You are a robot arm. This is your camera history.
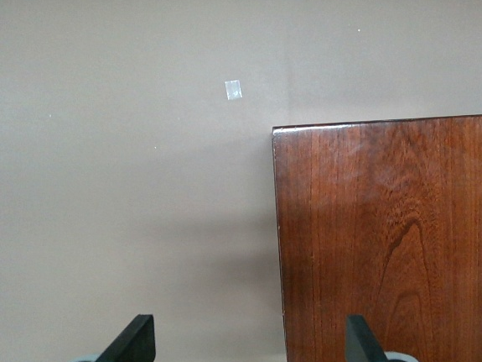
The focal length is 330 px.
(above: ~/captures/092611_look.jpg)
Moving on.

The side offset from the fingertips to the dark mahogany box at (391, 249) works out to 150 mm to the right.
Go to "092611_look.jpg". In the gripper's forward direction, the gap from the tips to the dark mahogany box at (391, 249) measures 215 mm.
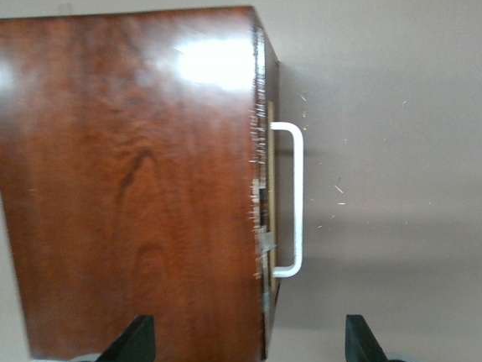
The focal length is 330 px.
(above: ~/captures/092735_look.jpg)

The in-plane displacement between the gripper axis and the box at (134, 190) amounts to 116 mm to the left and 61 mm up.
